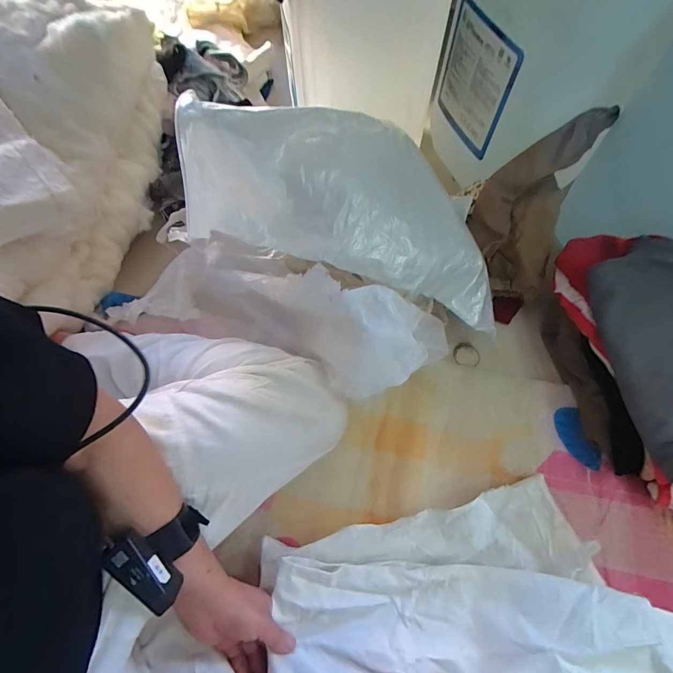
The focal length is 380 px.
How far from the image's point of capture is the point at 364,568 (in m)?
0.46

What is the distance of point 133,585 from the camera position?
31.7 cm

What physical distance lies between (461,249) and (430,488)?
13.54 inches

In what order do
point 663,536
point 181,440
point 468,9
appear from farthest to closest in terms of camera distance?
1. point 468,9
2. point 663,536
3. point 181,440

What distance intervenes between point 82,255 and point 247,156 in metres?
0.36

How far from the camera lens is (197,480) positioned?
1.349 ft

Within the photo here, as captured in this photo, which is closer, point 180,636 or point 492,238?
point 180,636

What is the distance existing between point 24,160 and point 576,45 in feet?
2.48

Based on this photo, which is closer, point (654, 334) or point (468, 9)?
point (654, 334)

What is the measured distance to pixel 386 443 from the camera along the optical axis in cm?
56.6

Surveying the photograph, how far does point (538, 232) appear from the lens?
2.016ft

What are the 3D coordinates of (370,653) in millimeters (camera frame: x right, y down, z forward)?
(36, 339, 409)

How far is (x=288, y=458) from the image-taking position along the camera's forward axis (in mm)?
464

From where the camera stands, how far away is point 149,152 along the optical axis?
71.1cm

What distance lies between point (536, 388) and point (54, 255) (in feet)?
2.51

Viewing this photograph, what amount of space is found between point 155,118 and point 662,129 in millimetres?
837

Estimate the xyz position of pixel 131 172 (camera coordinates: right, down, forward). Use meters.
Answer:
(-0.366, -0.293, 0.682)

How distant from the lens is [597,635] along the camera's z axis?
1.252 feet

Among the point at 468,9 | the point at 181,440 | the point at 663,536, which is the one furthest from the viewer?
the point at 468,9

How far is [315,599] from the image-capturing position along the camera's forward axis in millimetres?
431

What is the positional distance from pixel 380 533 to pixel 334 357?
0.23 m

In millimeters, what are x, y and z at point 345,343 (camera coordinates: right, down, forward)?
(11, 9, 463)

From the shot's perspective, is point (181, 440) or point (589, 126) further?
point (589, 126)
